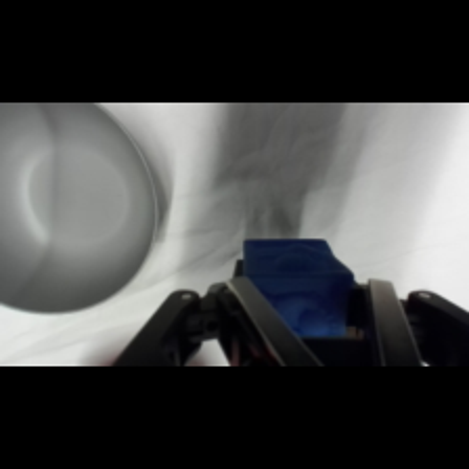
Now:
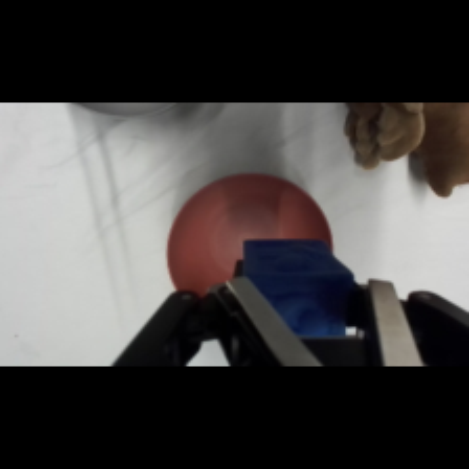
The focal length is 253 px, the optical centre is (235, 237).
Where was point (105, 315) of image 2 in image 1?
out of view
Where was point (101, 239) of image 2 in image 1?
out of view
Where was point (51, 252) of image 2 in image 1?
out of view
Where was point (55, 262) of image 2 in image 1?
out of view
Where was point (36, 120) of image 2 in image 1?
out of view
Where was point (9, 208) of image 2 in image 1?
out of view
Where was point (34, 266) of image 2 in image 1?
out of view
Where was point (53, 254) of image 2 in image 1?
out of view
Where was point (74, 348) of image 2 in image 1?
out of view
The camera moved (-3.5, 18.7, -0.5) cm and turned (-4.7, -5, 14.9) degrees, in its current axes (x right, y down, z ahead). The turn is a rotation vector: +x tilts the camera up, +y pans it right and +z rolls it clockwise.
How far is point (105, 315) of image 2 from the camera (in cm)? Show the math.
In image 1: out of view, so can't triangulate
Depth: about 35.0 cm
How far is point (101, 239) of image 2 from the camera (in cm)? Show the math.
In image 1: out of view, so can't triangulate
Depth: about 32.0 cm
